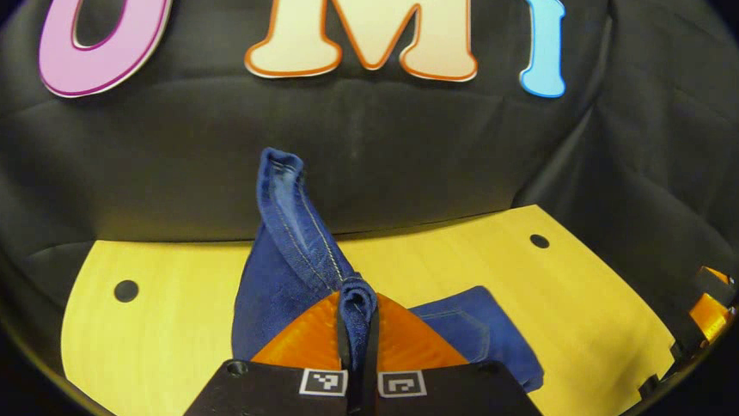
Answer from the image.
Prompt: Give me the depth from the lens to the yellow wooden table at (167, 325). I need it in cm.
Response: approximately 29.2 centimetres

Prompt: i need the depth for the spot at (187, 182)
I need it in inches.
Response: approximately 13.3 inches

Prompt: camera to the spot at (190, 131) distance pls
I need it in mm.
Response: approximately 287 millimetres

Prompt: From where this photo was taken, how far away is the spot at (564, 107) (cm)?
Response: approximately 46.4 centimetres

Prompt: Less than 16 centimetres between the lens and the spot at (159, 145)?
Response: no

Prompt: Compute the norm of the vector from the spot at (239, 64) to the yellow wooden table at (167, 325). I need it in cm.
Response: approximately 42.2 centimetres

